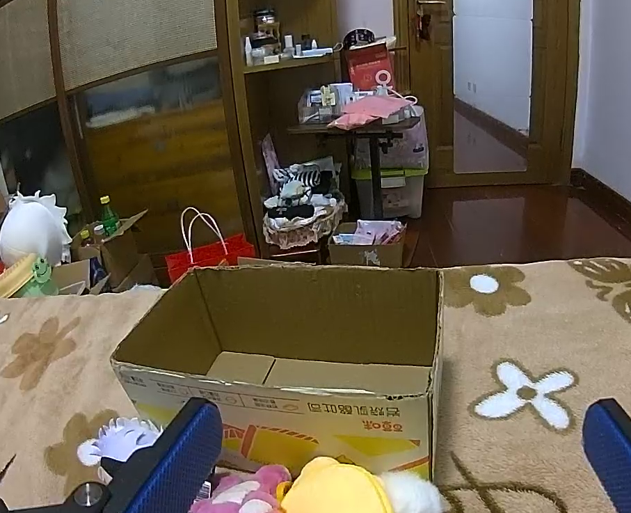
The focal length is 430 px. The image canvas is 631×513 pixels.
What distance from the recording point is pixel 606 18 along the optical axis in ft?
4.650

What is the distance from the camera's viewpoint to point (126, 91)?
1.440 metres

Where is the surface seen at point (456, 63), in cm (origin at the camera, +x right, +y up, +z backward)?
(62.9, 92.6, -181.2)

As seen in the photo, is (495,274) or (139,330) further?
(495,274)

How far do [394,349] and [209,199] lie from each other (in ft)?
4.319

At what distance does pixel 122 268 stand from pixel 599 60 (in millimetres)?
2178

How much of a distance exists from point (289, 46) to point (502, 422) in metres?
1.467

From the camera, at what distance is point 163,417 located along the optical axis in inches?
12.23

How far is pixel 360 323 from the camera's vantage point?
0.382m

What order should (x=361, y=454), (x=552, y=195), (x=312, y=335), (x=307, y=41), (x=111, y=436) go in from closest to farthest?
(x=361, y=454)
(x=111, y=436)
(x=312, y=335)
(x=307, y=41)
(x=552, y=195)

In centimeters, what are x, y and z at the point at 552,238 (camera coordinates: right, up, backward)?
(93.3, 8.1, -152.4)

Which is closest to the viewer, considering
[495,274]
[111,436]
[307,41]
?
[111,436]

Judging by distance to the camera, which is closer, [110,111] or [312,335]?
[312,335]

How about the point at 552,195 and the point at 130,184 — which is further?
the point at 552,195

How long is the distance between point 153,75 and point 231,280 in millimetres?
1344

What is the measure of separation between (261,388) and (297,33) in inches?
59.09

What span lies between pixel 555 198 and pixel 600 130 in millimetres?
422

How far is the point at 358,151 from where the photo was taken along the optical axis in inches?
64.56

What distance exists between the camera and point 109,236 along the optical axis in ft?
3.974

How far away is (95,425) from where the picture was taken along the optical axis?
38.6cm

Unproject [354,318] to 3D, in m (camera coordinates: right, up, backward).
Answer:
(0.034, -0.055, -0.382)

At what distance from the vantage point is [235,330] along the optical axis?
43.6 centimetres

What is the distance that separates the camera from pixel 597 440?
7.9cm
